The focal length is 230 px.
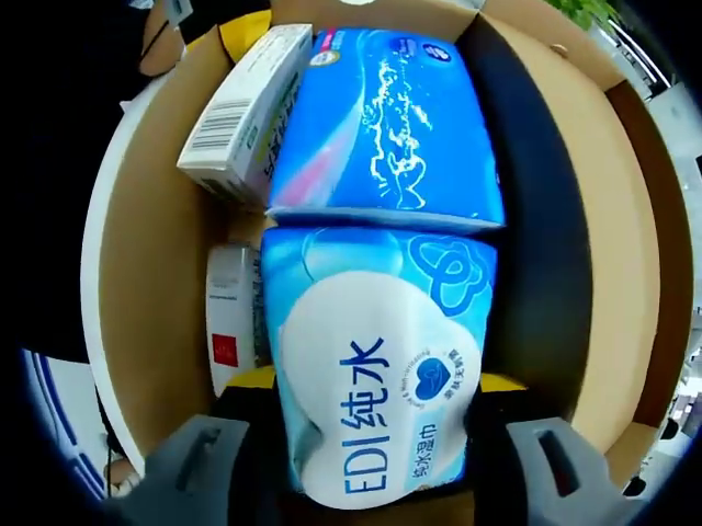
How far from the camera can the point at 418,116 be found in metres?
0.085

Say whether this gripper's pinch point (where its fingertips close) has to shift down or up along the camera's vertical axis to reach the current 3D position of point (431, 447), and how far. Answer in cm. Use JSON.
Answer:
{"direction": "down", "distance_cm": 2.2}

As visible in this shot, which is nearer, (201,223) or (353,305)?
(353,305)

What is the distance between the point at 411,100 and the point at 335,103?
3.5 cm

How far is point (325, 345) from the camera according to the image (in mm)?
73

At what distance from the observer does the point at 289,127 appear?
0.083m

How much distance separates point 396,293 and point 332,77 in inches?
4.17

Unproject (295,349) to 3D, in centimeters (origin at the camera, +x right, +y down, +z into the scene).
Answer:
(-2.5, 2.8, 7.3)

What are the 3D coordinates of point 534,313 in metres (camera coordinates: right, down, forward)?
(0.065, 0.019, 0.073)

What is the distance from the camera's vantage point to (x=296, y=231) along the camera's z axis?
0.266 feet

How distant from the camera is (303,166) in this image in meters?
0.083

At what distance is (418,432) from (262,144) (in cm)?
15.1

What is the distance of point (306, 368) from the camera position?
2.84 inches

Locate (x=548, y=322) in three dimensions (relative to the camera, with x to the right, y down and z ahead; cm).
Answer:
(6.6, 2.1, 6.4)

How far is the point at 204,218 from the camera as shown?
104 mm

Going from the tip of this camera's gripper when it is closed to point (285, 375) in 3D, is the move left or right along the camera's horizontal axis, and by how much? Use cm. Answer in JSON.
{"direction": "left", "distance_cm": 4.1}

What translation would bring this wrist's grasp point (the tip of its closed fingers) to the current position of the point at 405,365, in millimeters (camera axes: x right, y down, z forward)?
(1, -21, -53)

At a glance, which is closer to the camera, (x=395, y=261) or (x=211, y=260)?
(x=395, y=261)

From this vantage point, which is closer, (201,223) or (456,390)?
(456,390)

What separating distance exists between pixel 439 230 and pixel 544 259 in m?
0.046

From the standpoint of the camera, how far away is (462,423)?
7.8 cm

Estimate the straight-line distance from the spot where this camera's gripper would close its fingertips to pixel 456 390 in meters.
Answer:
0.055

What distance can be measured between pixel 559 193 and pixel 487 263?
0.043m

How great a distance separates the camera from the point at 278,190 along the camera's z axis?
83 mm

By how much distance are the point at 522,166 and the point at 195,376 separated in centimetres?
19.7
